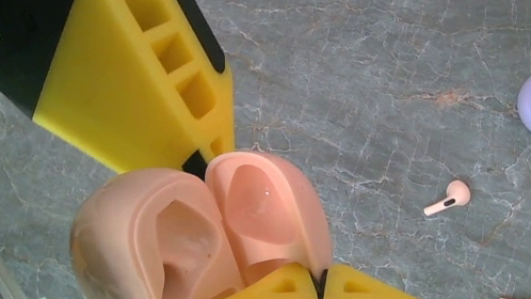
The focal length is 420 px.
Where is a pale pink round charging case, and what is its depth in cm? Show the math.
Position in the image: (166, 242)
Opposite edges: (82, 292), (310, 182)
Apparent size = √((310 − 82)² + (292 − 182)²) = 253 px
Actual size ≈ 5.0 cm
Depth = focal length × actual size / apparent size = 420 × 5.0 / 253 = 8.3 cm
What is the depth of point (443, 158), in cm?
28.9
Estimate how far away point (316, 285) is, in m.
0.081
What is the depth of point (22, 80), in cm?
10.4
